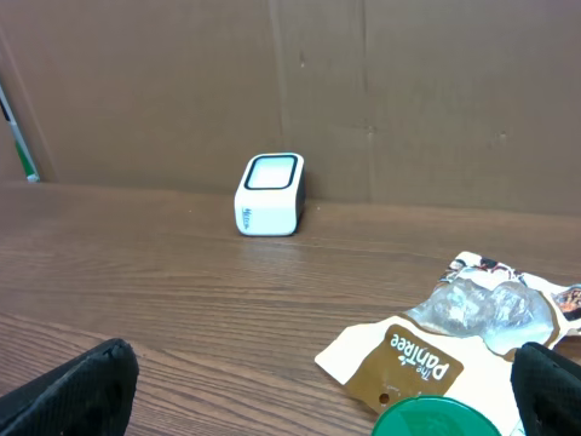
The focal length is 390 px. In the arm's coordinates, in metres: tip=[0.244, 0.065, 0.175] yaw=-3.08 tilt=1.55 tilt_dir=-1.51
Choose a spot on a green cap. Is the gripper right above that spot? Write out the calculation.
Green cap: pixel (429, 416)
Spot straight below the gripper: below the image
Offset right in the image ≈ 0.043 m
Offset up in the image ≈ 0.059 m
Image right, in the arm's axes = (cos(yaw), sin(yaw)) = (cos(-3.08), sin(-3.08)) = (-0.998, -0.062)
Image up, in the arm's axes = (-sin(yaw), cos(yaw)) = (0.062, -0.998)
Move = offset right × image right + offset up × image up = 0.043 × (-0.998, -0.062) + 0.059 × (0.062, -0.998) = (-0.039, -0.062) m
New position = tip + move = (0.244, 0.065) + (-0.039, -0.062) = (0.205, 0.003) m
Distance to move = √((-0.039)² + (-0.062)²) = 0.073 m
Lined up (within 0.02 m)? 0.073 ≥ 0.02, so no
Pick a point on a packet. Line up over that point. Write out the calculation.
Packet: pixel (433, 351)
Spot straight below the gripper: below the image
Offset right in the image ≈ 0.069 m
Offset up in the image ≈ 0.151 m
Image right, in the arm's axes = (cos(yaw), sin(yaw)) = (cos(-3.08), sin(-3.08)) = (-0.998, -0.062)
Image up, in the arm's axes = (-sin(yaw), cos(yaw)) = (0.062, -0.998)
Move = offset right × image right + offset up × image up = 0.069 × (-0.998, -0.062) + 0.151 × (0.062, -0.998) = (-0.060, -0.155) m
New position = tip + move = (0.244, 0.065) + (-0.060, -0.155) = (0.184, -0.090) m
Distance to move = √((-0.060)² + (-0.155)²) = 0.166 m
Lined up before the move (within 0.02 m)? 0.166 ≥ 0.02, so no
